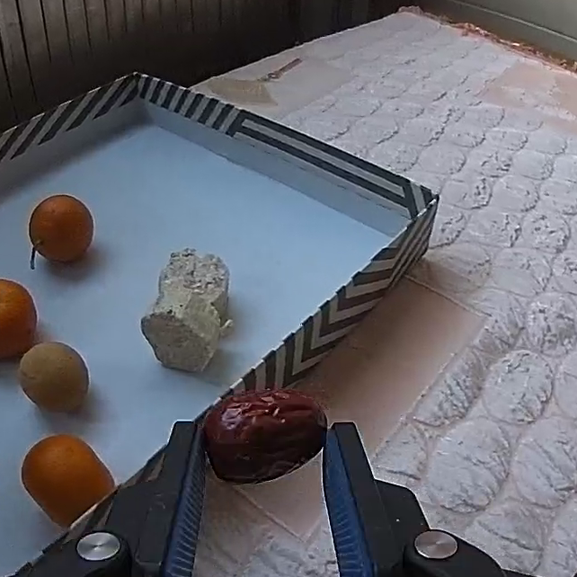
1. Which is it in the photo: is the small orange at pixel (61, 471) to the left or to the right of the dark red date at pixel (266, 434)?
left
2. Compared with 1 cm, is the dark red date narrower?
No
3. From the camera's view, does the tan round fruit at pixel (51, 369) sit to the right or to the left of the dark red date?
left
